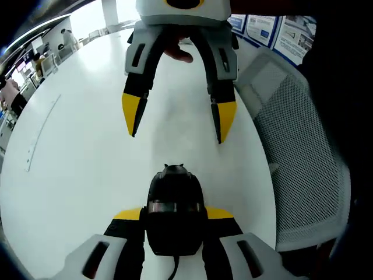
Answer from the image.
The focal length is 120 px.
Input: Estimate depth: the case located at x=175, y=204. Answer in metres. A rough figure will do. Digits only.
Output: 0.08
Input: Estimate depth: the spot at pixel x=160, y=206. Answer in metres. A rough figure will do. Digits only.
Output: 0.08
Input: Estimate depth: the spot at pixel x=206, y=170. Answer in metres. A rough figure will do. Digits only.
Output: 0.17
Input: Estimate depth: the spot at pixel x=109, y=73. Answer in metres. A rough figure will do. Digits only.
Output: 0.30
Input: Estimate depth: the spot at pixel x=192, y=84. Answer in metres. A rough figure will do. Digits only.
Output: 0.27
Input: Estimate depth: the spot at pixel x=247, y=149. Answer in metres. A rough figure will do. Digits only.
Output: 0.20
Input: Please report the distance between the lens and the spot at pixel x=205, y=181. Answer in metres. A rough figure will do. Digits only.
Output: 0.17
